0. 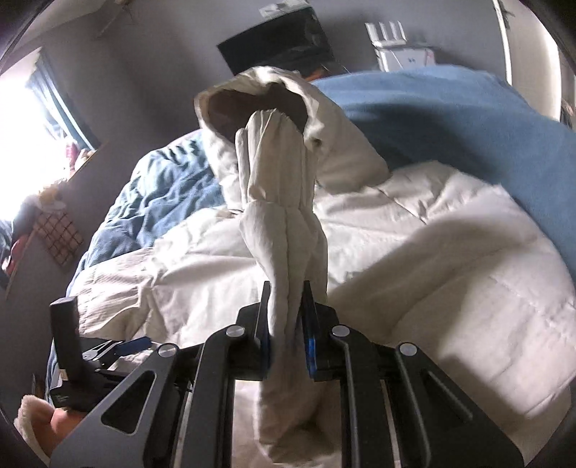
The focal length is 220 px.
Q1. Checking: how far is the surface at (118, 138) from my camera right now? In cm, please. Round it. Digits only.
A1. 134

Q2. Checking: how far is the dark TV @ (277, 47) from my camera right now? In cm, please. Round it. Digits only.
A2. 104

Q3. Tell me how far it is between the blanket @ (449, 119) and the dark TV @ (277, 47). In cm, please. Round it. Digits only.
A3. 131

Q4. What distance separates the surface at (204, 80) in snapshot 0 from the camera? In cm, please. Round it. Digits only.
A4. 138

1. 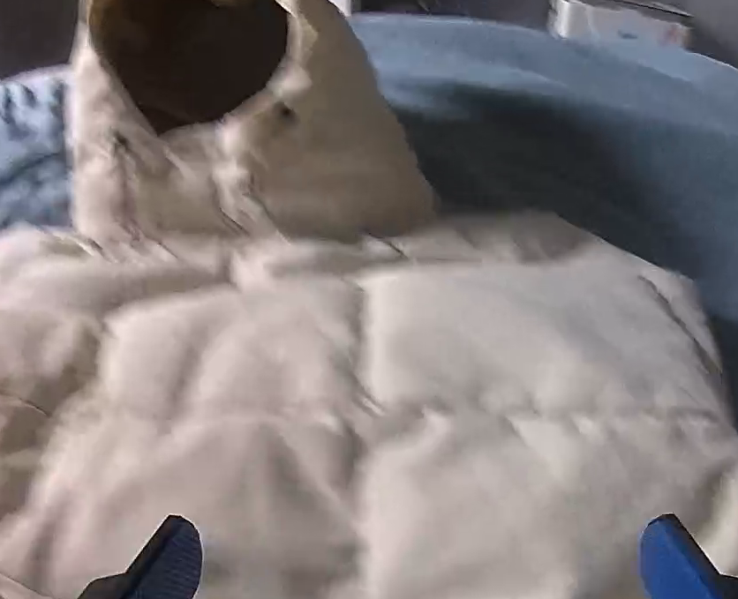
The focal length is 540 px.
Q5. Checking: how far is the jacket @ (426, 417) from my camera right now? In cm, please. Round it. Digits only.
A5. 19

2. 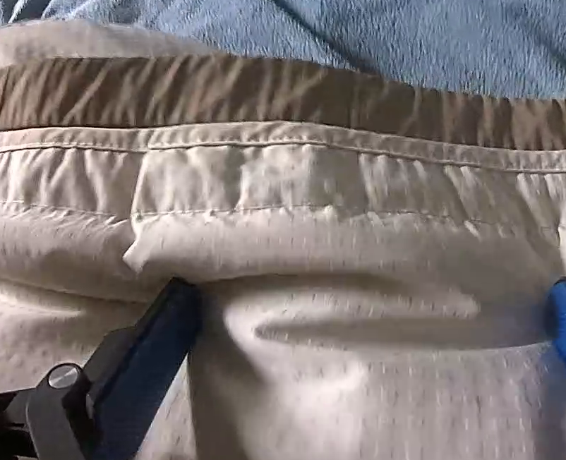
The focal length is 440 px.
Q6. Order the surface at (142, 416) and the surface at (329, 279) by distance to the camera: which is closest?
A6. surface at (142, 416)

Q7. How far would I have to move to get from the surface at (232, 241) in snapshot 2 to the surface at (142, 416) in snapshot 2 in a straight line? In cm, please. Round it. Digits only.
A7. 5

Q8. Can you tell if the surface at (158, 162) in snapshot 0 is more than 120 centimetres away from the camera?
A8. No

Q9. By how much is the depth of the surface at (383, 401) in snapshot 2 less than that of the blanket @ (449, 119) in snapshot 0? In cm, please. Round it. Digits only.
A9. 18

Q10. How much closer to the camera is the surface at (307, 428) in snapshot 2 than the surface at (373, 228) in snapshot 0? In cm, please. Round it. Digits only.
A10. 15

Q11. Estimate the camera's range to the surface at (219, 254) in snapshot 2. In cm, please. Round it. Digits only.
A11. 11

